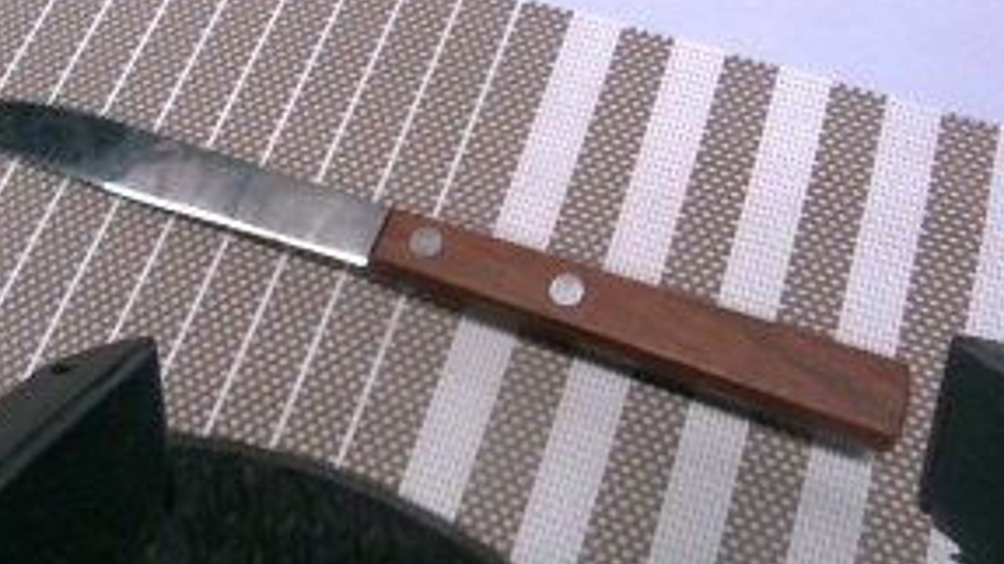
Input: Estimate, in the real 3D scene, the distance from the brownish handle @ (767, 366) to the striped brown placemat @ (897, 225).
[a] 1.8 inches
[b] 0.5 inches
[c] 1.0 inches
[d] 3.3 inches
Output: a
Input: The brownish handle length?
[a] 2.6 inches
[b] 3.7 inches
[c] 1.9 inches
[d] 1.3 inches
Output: b
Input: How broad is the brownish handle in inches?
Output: 0.5 inches
